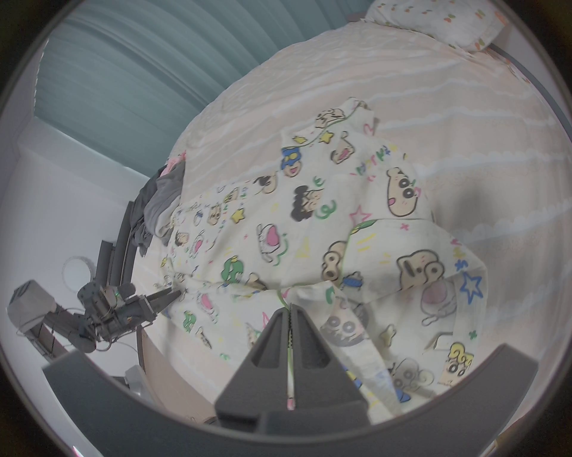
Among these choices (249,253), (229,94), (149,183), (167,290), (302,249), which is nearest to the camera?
(302,249)

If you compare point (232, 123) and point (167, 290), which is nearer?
point (167, 290)

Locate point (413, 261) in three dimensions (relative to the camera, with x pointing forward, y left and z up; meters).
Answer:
(0.097, -0.098, -0.026)

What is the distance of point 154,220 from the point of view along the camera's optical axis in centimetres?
39.0

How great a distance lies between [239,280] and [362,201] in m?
0.186

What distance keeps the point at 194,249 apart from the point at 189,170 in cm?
37.2

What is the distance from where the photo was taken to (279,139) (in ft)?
0.845

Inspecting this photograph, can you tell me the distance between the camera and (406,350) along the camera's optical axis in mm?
88

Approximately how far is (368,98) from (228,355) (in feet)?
1.411

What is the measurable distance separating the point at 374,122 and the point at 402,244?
0.168m

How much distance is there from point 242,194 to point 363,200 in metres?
0.183

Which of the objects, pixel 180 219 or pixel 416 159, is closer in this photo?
pixel 416 159

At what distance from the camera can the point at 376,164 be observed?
0.138 m

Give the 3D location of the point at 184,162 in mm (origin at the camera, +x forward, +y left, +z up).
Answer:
(538, 417, 275)

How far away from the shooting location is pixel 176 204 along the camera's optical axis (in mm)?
436

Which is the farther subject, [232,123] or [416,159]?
[232,123]

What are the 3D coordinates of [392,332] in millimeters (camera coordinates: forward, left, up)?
(101, -92, -90)

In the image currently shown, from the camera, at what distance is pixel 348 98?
20.3 cm

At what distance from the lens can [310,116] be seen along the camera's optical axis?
0.235m

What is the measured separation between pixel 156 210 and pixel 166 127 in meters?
1.545

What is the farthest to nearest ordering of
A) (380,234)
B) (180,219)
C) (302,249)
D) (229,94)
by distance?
(229,94) → (180,219) → (302,249) → (380,234)

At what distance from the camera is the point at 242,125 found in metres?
0.360

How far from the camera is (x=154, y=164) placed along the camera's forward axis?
1616 mm
